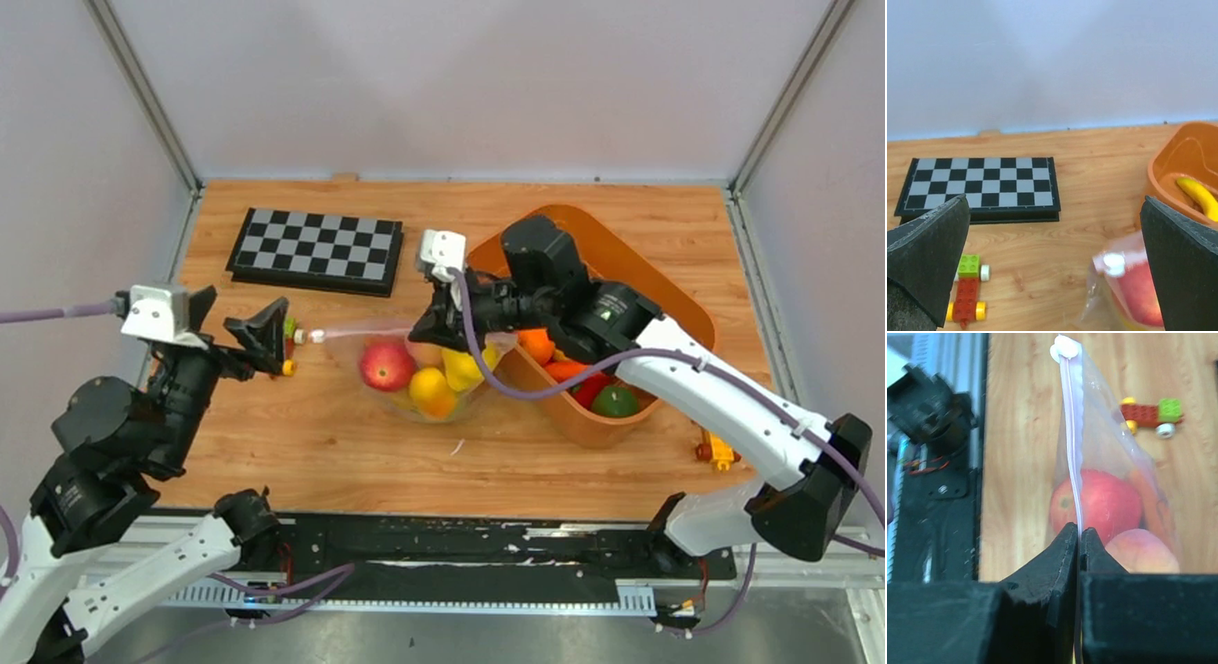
The depth of the table near 1016,437 is fifty-two centimetres.
As for the point at 895,465 and the point at 947,578, the farther away is the point at 895,465.
From the point at 958,534 to the table near 1016,437 it is nineteen centimetres.
The point at 1136,398 has a depth from the camera of fifty-two centimetres.
The point at 947,578 and the point at 895,465 are twenty-one centimetres apart.
